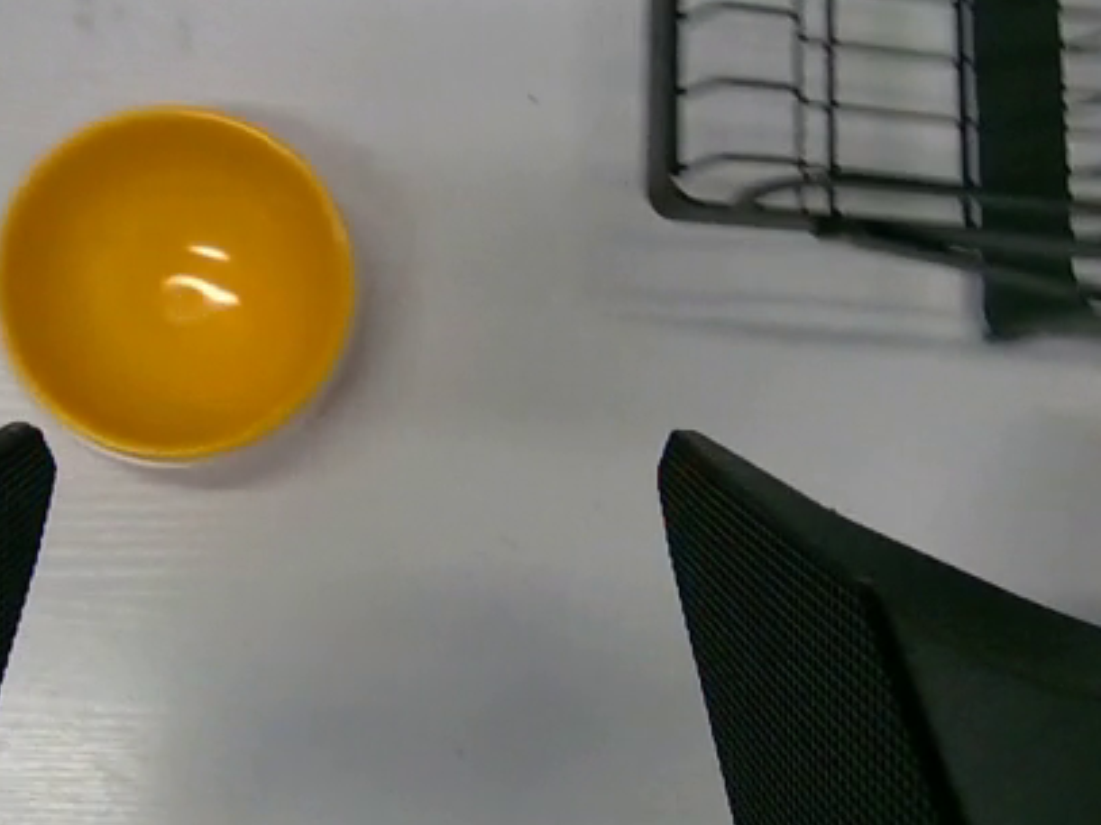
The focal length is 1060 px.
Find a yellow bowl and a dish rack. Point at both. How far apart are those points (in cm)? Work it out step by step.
Yellow bowl: pixel (171, 250), depth ~ 35.9 cm
Dish rack: pixel (953, 31), depth ~ 44.9 cm
Gap in the image plane ~ 33.0 cm
Depth gap = 44.9 - 35.9 = 9.0 cm
Total distance = sqrt(gap in the image plane**2 + depth gap**2) = sqrt(33.0**2 + 9.0**2) = 34.2 cm
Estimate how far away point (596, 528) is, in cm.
40.3
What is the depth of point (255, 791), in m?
0.38
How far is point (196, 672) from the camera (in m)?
0.38
